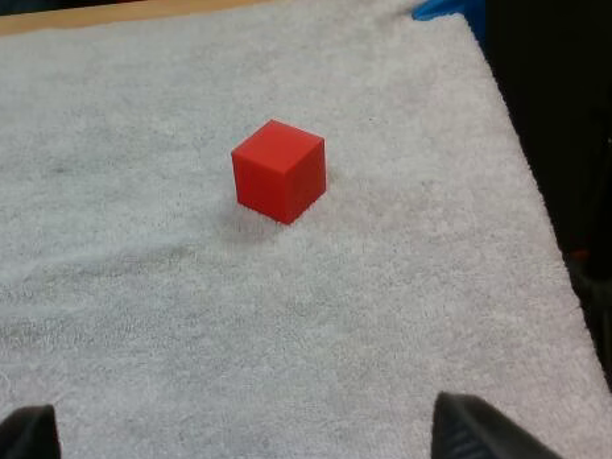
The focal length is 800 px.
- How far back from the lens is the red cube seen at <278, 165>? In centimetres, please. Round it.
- Maybe 45cm.
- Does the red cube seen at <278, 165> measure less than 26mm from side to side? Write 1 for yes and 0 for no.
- 0
